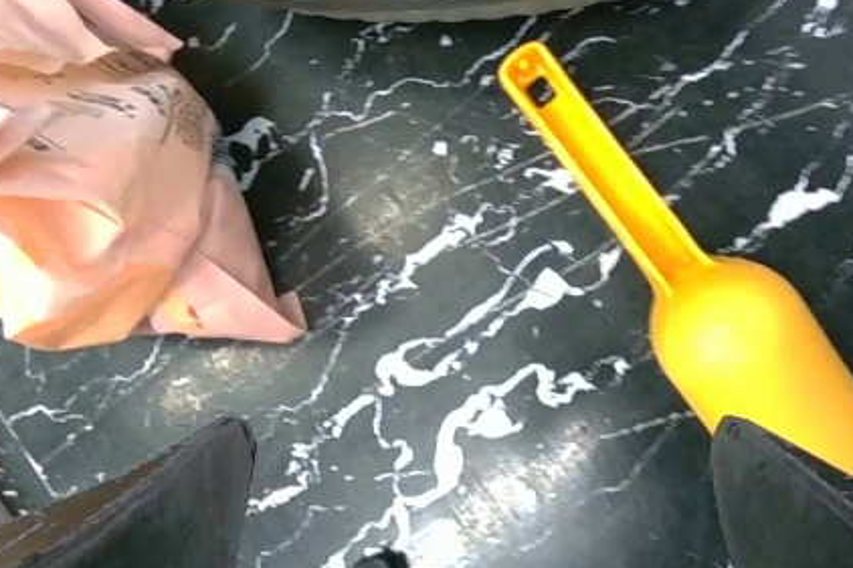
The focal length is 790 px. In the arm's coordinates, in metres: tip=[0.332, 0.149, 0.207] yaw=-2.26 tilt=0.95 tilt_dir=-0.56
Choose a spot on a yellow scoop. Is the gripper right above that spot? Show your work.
Yellow scoop: pixel (740, 344)
Going straight down, the gripper lands at: (575, 413)
Error right in the picture ≈ 0.066 m
Error up in the picture ≈ 0.026 m
Picture right, in the arm's axes = (cos(yaw), sin(yaw)) = (cos(-2.26), sin(-2.26)) = (-0.636, -0.772)
Picture up, in the arm's axes = (-sin(yaw), cos(yaw)) = (0.772, -0.636)
Move = error right * picture right + error up * picture up = 0.066 * (-0.636, -0.772) + 0.026 * (0.772, -0.636) = (-0.022, -0.067) m
Target = tip + move = (0.332, 0.149) + (-0.022, -0.067) = (0.310, 0.082) m
Distance to move = sqrt((-0.022)^2 + (-0.067)^2) = 0.071 m
Lined up (within 0.02 m)? 0.071 >= 0.02, so no
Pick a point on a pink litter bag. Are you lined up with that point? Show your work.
Pink litter bag: pixel (27, 138)
Going straight down, the gripper lands at: (575, 413)
Error right in the picture ≈ -0.163 m
Error up in the picture ≈ 0.092 m
Picture right, in the arm's axes = (cos(yaw), sin(yaw)) = (cos(-2.26), sin(-2.26)) = (-0.636, -0.772)
Picture up, in the arm's axes = (-sin(yaw), cos(yaw)) = (0.772, -0.636)
Move = error right * picture right + error up * picture up = -0.163 * (-0.636, -0.772) + 0.092 * (0.772, -0.636) = (0.175, 0.067) m
Target = tip + move = (0.332, 0.149) + (0.175, 0.067) = (0.507, 0.216) m
Distance to move = sqrt(0.175^2 + 0.067^2) = 0.187 m
Lined up (within 0.02 m)? 0.187 >= 0.02, so no
